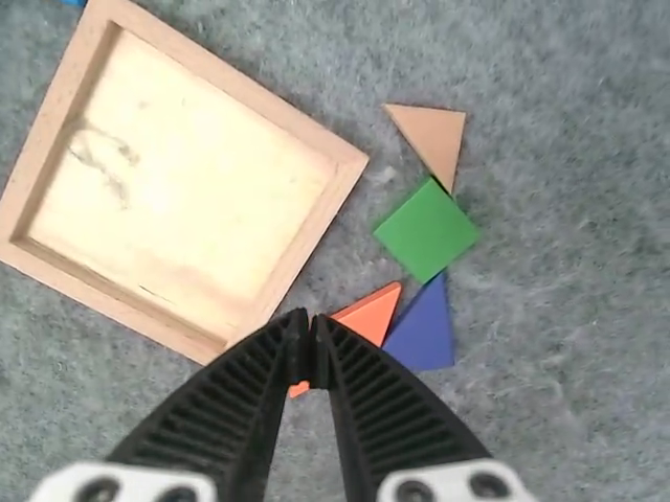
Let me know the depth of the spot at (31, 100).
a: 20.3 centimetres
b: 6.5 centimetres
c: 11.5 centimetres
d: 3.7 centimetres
a
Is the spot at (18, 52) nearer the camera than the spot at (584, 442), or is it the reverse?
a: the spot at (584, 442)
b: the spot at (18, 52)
b
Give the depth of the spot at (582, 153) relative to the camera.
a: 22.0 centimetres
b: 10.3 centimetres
a
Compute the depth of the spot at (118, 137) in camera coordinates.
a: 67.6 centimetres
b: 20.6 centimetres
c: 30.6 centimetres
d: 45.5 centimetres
b
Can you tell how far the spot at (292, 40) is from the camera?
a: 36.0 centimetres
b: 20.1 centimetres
b
